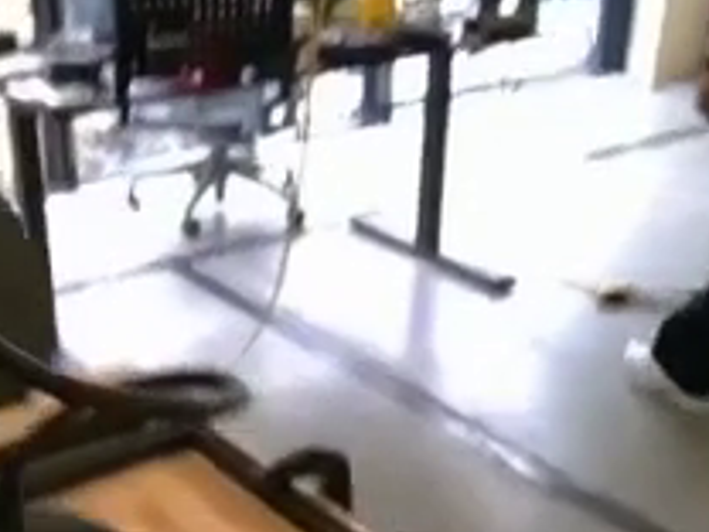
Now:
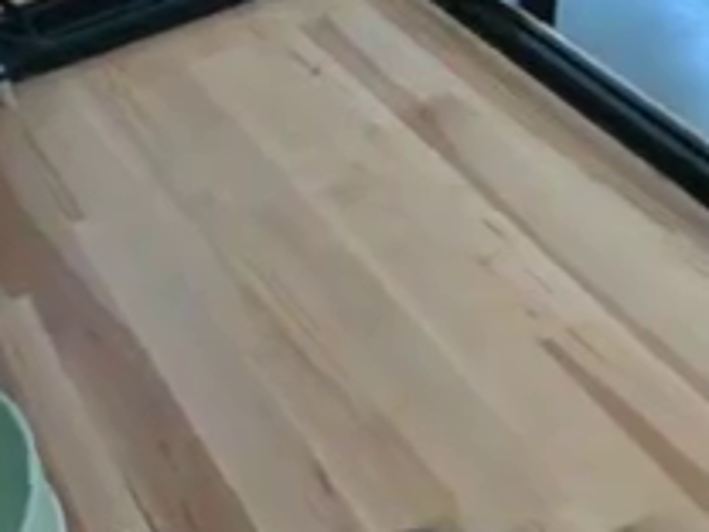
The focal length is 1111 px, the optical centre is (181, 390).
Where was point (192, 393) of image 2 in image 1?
out of view
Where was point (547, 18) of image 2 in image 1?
[347, 506]
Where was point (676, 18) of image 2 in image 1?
[446, 463]
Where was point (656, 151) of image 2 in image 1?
out of view
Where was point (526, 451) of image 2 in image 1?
out of view
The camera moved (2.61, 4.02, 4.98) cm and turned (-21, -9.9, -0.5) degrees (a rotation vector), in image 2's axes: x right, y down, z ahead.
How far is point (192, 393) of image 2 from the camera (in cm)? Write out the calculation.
Same point in image 1: out of view, so can't triangulate
Depth: about 58.1 cm
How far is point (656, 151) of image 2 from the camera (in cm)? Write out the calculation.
Same point in image 1: out of view, so can't triangulate
Depth: about 65.6 cm
